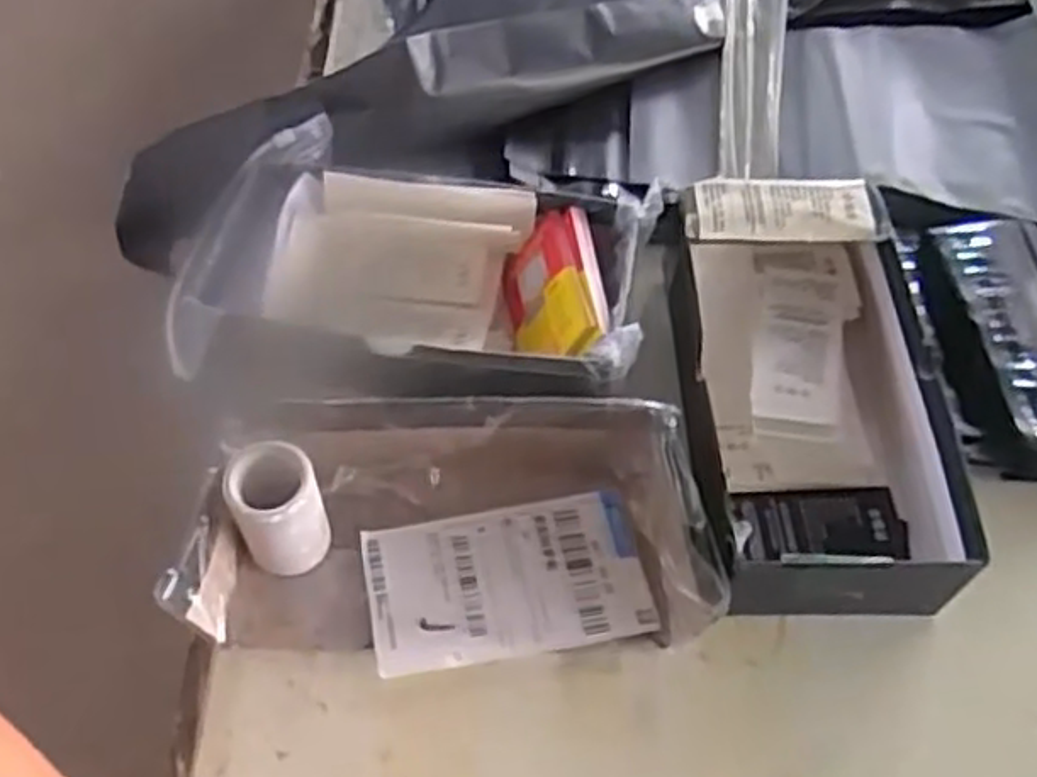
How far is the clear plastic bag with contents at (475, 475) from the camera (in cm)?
47.6
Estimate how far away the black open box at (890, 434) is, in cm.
50.5
